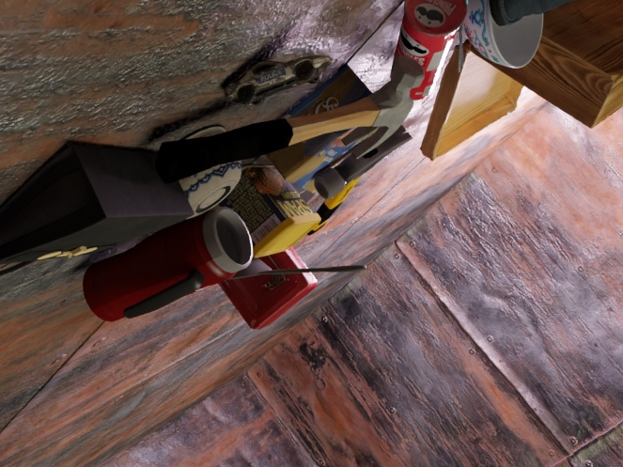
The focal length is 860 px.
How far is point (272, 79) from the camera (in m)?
0.849
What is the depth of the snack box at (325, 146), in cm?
116.0
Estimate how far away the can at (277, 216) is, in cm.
119.2
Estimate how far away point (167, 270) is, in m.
0.973
